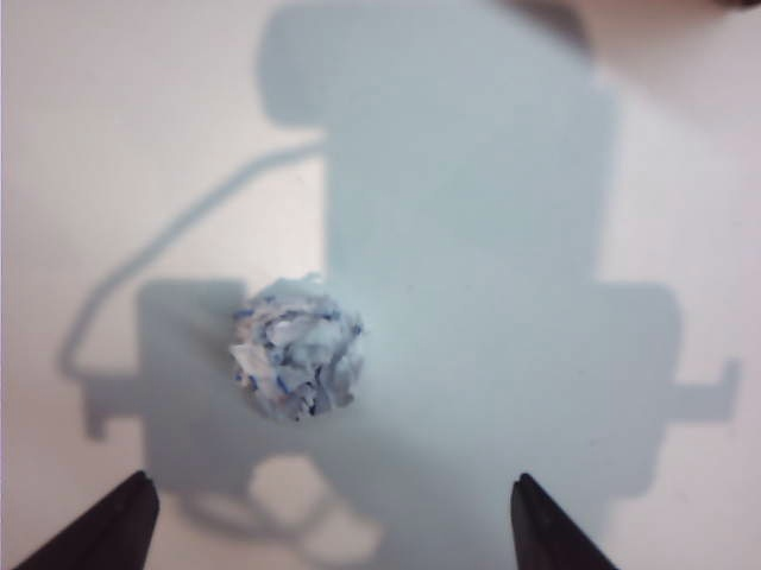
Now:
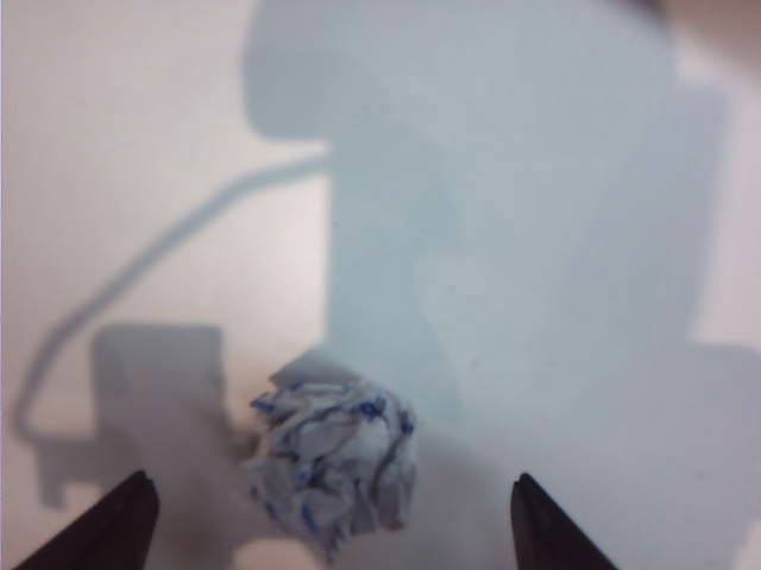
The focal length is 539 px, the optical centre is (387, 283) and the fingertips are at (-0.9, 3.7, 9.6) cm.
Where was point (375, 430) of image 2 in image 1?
[332, 327]
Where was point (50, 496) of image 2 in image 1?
[93, 429]
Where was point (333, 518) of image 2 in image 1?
[300, 384]
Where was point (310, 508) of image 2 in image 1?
[283, 378]
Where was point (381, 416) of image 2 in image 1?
[336, 320]
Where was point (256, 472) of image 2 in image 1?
[242, 352]
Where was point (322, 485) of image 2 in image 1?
[291, 363]
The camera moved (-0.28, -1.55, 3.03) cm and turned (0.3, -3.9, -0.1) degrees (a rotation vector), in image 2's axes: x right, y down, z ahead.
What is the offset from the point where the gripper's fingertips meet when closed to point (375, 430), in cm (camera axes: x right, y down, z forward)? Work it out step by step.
In image 1: (332, 327)
Lens distortion: small
Without the rotation = (332, 327) rotated by (-0.3, 3.9, 0.1) degrees = (369, 330)
Disparity in y = 330 - 430 = -100 px
Pixels from centre = 330 - 283 = 47 px
Depth = (focal length · move down - pixels from centre · move ahead) / disparity = (539 · (-1.55) - 47 · 3.03) / (-100) = (-835.45 - 142.41) / (-100) = -977.86 / (-100) = 9.8 cm
Right of the camera = (x - centre x) · depth / focal length = (375 - 387) · 9.8 / 539 = -0.2 cm
Down from the camera = (y - centre y) · depth / focal length = (430 - 283) · 9.8 / 539 = 2.7 cm
From the fingertips = (right, down, depth) - fingertips = (-0.2, 2.7, 9.8) - (-0.9, 3.7, 9.6) = (0.7, -1.0, 0.2) cm
Between the fingers? maybe
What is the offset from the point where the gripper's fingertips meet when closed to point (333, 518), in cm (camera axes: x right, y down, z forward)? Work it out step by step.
In image 1: (300, 384)
Lens distortion: small
Without the rotation = (300, 384) rotated by (-0.3, 3.9, 0.1) degrees = (337, 386)
Disparity in y = 386 - 518 = -132 px
Pixels from centre = 386 - 283 = 103 px
Depth = (focal length · move down - pixels from centre · move ahead) / disparity = (539 · (-1.55) - 103 · 3.03) / (-132) = (-835.45 - 312.09) / (-132) = -1147.54 / (-132) = 8.7 cm
Right of the camera = (x - centre x) · depth / focal length = (333 - 387) · 8.7 / 539 = -0.9 cm
Down from the camera = (y - centre y) · depth / focal length = (518 - 283) · 8.7 / 539 = 3.8 cm
From the fingertips = (right, down, depth) - fingertips = (-0.9, 3.8, 8.7) - (-0.9, 3.7, 9.6) = (0.0, 0.1, -0.9) cm
Between the fingers? yes
